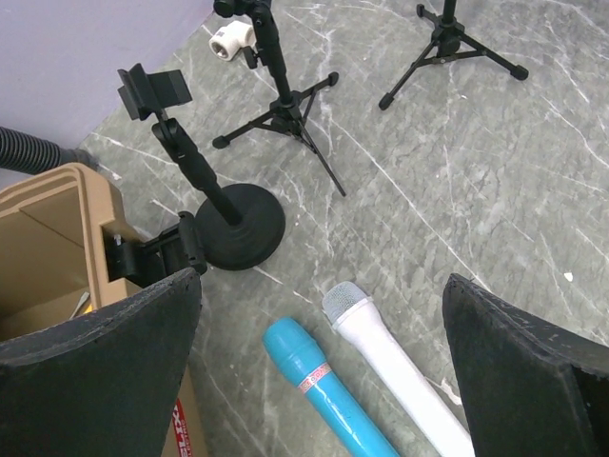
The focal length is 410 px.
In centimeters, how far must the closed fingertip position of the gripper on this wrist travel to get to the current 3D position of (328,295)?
26.7

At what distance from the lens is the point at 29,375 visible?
70mm

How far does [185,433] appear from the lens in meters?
0.360

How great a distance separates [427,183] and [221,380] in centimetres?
32.2

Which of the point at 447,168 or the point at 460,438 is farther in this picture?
the point at 447,168

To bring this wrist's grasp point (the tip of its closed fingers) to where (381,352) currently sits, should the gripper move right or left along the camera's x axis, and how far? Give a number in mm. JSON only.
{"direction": "right", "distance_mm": 67}

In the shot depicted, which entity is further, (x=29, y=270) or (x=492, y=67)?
(x=492, y=67)

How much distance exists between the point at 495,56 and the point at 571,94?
11.2 cm

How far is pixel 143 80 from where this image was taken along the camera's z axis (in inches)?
11.51

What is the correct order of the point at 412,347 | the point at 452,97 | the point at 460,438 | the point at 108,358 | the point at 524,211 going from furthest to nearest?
the point at 452,97 > the point at 524,211 > the point at 412,347 > the point at 460,438 > the point at 108,358

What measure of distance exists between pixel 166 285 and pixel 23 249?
0.358 m

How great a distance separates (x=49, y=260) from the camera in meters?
0.432

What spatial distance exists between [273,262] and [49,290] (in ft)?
0.819

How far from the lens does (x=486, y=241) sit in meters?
0.444

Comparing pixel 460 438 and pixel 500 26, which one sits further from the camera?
pixel 500 26

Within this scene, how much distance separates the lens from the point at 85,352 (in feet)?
0.276

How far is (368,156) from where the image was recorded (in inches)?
20.35

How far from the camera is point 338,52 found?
0.601 metres

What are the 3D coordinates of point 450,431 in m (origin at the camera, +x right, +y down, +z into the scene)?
(0.130, 0.180, 0.351)

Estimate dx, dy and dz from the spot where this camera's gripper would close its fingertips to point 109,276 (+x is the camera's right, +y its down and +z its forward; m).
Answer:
(-0.150, 0.017, 0.167)

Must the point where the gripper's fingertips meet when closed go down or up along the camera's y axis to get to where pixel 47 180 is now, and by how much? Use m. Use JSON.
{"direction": "up", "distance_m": 0.058}

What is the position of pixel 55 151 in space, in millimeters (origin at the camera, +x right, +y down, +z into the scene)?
(-306, -95, 532)

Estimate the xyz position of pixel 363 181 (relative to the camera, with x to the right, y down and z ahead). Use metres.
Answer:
(0.074, -0.058, 0.503)

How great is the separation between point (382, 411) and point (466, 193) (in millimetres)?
261

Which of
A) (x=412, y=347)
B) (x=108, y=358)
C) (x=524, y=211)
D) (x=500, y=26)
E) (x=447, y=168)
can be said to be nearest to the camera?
(x=108, y=358)

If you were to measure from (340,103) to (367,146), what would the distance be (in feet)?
0.267

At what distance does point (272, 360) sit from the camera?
404 millimetres
